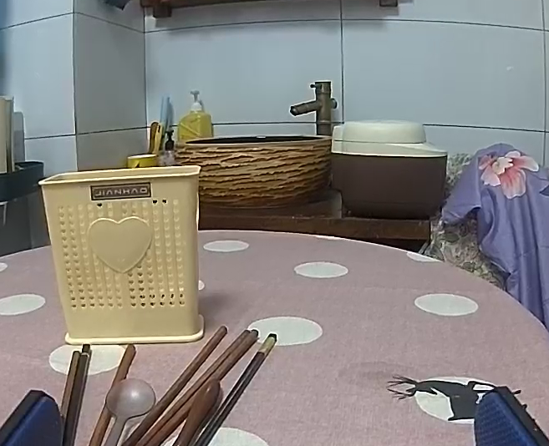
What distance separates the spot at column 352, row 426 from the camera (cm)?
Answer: It's roughly 32.4 cm from the lens.
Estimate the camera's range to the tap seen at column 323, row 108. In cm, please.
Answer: It's roughly 133.9 cm from the lens.
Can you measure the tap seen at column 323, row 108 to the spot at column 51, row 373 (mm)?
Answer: Best guess: 1090 mm.
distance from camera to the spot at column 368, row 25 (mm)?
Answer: The camera is 1355 mm from the spot at column 368, row 25.
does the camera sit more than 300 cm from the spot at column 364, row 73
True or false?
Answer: False.
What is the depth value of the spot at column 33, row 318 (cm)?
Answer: About 51.1 cm.
